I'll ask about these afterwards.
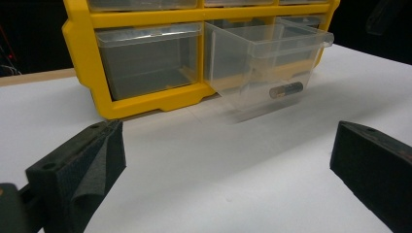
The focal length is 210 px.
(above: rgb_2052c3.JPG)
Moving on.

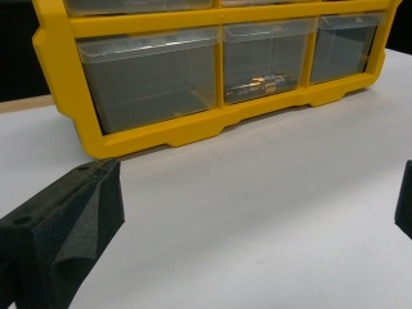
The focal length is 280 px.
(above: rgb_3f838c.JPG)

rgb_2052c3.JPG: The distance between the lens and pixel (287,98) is 33 cm.
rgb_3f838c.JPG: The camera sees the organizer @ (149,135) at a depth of 27 cm.
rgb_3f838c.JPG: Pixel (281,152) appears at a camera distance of 27 cm.
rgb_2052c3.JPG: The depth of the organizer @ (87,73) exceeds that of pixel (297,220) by 5 cm.
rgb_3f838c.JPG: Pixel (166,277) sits 17 cm from the camera.
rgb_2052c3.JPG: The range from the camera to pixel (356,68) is 45 cm.
